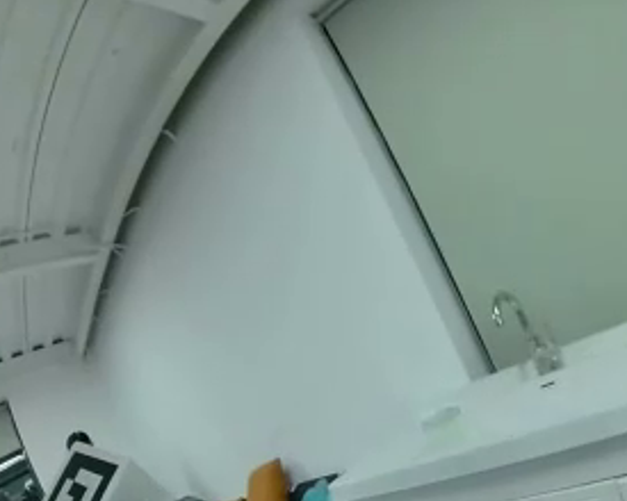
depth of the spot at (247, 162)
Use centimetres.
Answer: 170.2 cm
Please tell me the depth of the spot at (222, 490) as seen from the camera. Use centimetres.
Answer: 214.6 cm
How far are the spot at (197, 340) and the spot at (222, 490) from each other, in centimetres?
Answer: 107.8 cm
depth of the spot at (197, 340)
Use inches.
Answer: 81.5 in
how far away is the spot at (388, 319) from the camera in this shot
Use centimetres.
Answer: 116.8 cm
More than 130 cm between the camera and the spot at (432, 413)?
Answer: no
